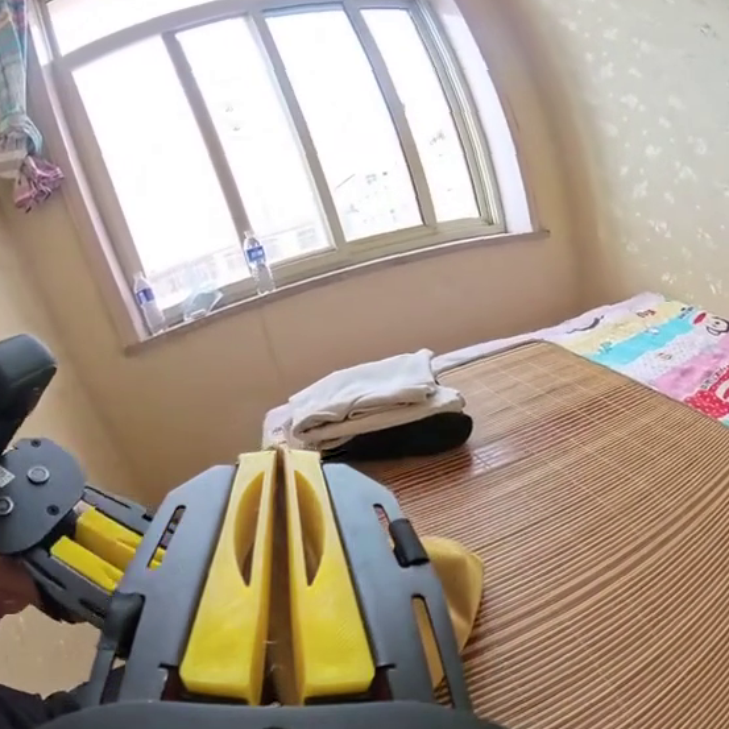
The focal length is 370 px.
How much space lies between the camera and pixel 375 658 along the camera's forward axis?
54 millimetres

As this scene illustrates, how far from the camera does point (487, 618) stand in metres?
0.34

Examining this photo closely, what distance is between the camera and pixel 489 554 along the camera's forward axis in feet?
1.44

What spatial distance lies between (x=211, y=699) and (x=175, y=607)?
0.02 m

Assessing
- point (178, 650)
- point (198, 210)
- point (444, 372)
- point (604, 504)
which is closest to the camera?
point (178, 650)

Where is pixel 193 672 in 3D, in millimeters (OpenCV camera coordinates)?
(-28, 52, 43)

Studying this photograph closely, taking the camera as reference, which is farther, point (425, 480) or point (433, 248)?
point (433, 248)

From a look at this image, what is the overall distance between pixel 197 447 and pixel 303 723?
1.62m

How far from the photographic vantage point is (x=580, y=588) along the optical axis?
0.35m

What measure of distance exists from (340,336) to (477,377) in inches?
26.90

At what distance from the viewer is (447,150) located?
1.73 m

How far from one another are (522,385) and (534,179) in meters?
1.26

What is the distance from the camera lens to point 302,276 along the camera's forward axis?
1.50 metres

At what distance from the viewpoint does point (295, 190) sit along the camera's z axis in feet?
5.08

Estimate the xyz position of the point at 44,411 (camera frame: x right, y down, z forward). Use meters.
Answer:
(-1.104, 0.099, 0.969)

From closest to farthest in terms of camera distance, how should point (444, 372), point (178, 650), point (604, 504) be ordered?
1. point (178, 650)
2. point (604, 504)
3. point (444, 372)

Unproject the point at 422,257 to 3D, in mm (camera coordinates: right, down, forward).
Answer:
(246, -442, 1548)

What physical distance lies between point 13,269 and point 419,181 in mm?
1746

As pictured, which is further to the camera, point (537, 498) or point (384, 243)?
point (384, 243)

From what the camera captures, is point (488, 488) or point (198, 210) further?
point (198, 210)

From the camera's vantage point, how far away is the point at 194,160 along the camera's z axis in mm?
1405

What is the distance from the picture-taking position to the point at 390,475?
651 mm

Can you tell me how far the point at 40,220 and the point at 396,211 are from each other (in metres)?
1.53
